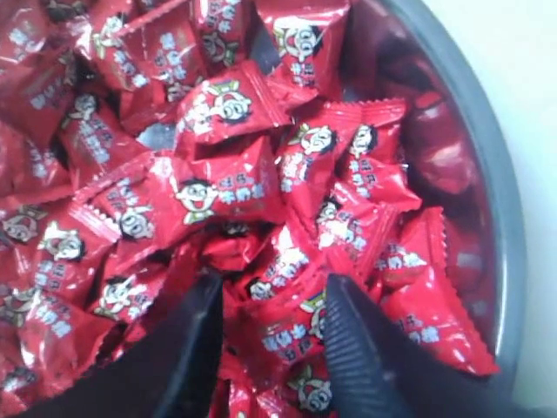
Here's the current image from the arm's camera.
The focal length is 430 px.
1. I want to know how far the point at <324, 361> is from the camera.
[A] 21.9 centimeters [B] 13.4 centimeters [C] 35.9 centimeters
B
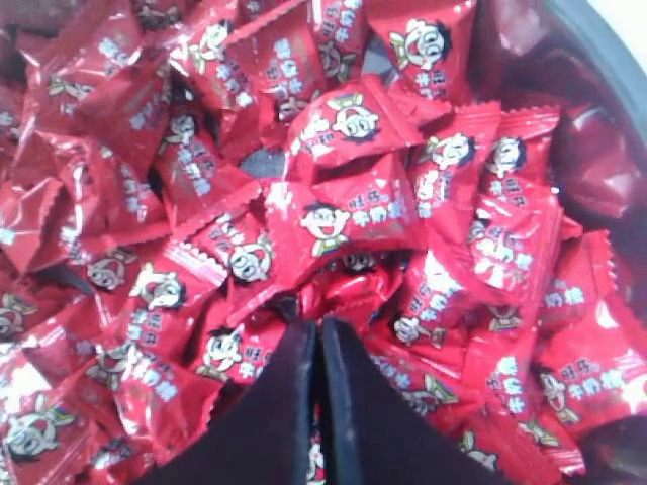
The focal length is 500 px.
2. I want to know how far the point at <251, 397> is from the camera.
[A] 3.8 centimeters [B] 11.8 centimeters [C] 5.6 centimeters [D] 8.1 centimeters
D
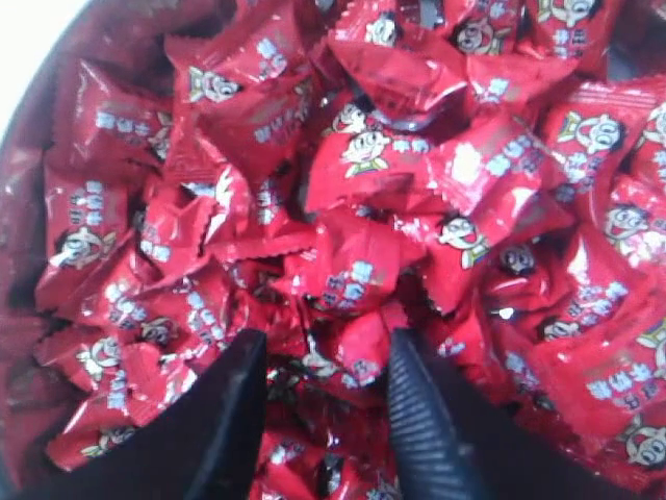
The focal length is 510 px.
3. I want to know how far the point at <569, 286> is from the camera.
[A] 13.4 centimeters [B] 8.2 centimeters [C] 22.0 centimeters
A
